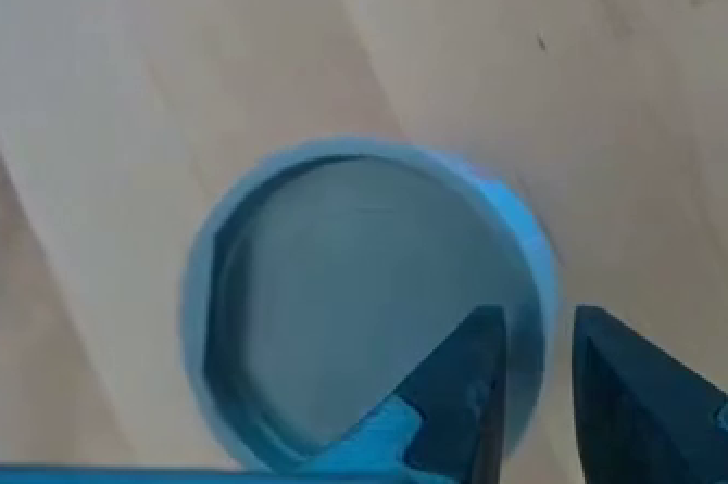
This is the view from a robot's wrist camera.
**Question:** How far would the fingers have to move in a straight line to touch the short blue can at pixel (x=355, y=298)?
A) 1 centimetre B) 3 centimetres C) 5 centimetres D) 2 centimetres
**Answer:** C)

